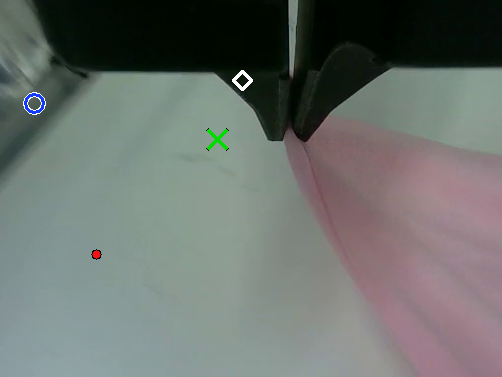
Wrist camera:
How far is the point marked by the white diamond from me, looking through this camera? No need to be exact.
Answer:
9 cm
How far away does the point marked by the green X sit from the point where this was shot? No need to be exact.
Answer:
30 cm
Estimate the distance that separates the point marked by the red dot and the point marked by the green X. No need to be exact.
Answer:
12 cm
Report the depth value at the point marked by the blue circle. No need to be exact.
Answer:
32 cm
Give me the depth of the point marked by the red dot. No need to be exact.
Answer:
27 cm
